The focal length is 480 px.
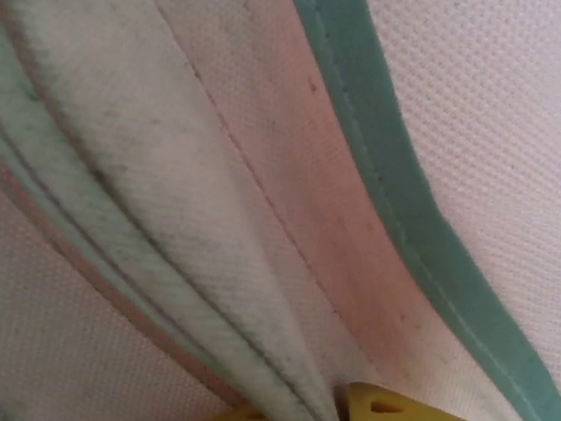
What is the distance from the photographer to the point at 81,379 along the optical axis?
0.075 meters

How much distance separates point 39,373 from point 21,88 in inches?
1.67

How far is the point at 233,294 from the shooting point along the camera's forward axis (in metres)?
0.066

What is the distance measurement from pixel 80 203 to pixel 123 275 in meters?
0.010

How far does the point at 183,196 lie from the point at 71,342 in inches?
1.19

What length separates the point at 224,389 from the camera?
0.254 feet

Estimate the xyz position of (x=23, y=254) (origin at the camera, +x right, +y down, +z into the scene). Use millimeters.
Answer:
(-36, 6, 70)

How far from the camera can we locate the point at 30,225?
0.069 m

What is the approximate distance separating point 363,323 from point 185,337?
0.041m

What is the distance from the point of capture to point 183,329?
2.56 inches

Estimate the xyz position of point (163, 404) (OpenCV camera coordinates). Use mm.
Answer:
(-19, 31, 77)

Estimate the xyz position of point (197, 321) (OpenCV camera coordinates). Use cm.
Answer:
(-1.1, 1.5, 6.5)

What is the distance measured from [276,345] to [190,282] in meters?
0.015

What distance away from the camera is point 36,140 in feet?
0.193

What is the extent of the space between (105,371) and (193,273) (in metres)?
0.025

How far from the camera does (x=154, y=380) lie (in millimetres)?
76

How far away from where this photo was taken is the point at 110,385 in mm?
76

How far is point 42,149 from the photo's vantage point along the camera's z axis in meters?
0.059
